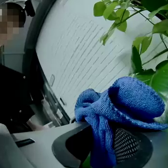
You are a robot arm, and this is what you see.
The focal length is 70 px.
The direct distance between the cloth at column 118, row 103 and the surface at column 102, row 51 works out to 28.1 inches.
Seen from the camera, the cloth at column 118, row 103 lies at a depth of 3.3 inches.
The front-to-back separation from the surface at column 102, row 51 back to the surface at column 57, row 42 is 19.4 inches.
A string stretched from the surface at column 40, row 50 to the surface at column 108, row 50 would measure 70.9 inches.
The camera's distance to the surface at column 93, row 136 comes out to 3.3 inches.
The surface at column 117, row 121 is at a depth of 2.9 inches.
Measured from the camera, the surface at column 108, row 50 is 25.5 inches away.
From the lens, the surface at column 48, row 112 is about 108.7 inches away.
